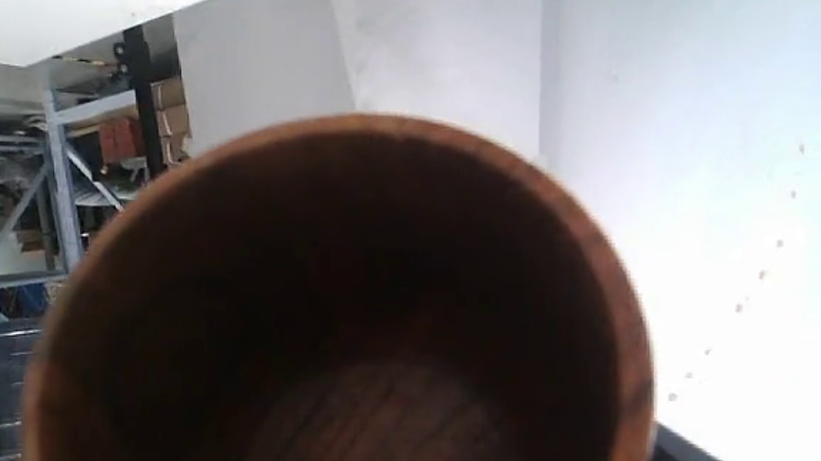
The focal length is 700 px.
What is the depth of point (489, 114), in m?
0.538
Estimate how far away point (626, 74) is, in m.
0.483
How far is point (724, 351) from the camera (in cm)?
49.1
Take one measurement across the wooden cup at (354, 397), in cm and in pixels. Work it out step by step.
True size: about 7.4 cm
Edges: (24, 397), (653, 397)
Apparent size = 653 - 24 = 629 px
